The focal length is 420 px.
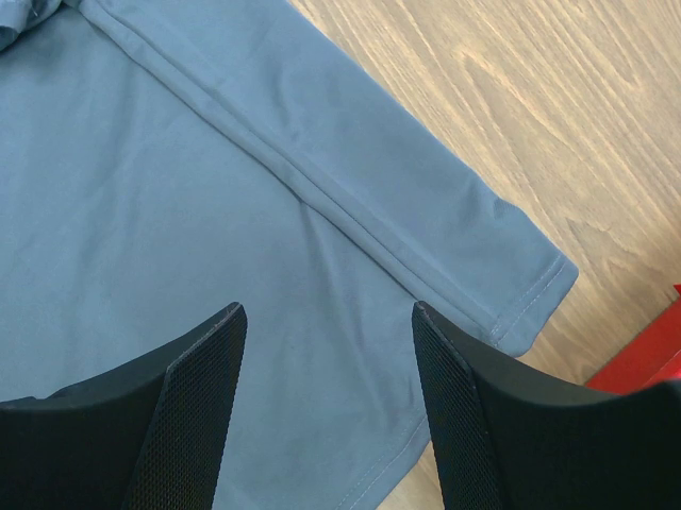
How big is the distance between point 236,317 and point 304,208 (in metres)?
0.14

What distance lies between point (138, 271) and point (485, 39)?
0.28 meters

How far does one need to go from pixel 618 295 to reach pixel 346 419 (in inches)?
7.98

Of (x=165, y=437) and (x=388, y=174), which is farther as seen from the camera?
(x=388, y=174)

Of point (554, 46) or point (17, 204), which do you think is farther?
point (554, 46)

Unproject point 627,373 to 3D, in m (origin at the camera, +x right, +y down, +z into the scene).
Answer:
(0.174, 0.071, 0.254)

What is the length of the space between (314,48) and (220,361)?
0.755 ft

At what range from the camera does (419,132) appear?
27.7 centimetres

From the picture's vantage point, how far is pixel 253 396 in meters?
0.25

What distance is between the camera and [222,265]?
258mm

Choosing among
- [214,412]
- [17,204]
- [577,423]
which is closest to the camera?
[577,423]

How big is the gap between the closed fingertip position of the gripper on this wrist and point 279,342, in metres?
0.12

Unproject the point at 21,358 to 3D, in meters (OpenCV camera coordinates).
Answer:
(-0.190, 0.060, 0.243)

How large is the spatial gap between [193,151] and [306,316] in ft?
0.41

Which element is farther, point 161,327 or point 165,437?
point 161,327

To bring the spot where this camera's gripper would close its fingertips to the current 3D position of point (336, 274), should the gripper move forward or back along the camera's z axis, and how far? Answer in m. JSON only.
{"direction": "forward", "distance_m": 0.115}

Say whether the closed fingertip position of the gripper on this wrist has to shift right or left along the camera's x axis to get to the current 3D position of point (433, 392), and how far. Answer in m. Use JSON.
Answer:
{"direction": "right", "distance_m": 0.032}

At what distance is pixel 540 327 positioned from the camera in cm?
27.4

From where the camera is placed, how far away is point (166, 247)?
0.840 feet

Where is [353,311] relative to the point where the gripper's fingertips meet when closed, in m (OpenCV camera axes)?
(0.013, 0.015, 0.114)

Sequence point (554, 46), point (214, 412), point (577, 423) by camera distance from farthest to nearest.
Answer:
point (554, 46), point (214, 412), point (577, 423)

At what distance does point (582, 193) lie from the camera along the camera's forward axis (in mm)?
288

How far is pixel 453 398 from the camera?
0.10m

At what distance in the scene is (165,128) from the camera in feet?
0.86

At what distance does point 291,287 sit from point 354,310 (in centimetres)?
4.3

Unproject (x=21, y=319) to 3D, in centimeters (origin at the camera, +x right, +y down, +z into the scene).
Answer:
(-19.1, 3.7, 24.5)

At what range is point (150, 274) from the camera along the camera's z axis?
0.833ft
